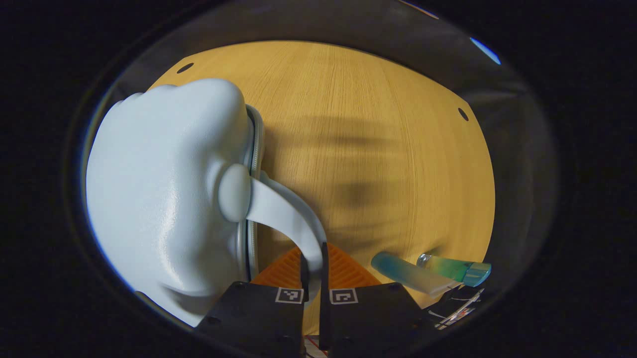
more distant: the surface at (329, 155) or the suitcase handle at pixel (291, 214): the surface at (329, 155)
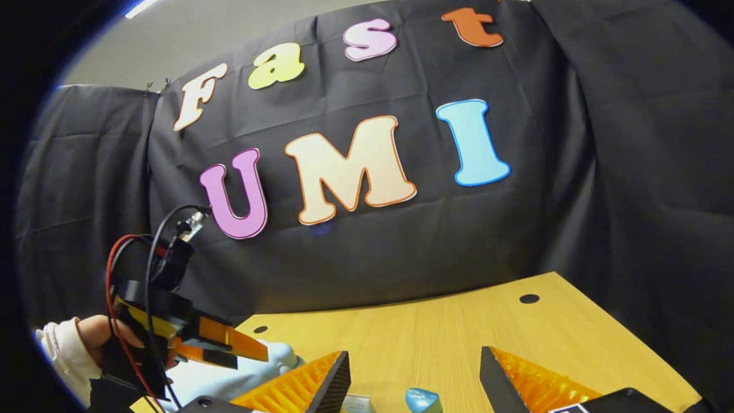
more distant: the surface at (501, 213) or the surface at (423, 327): the surface at (501, 213)
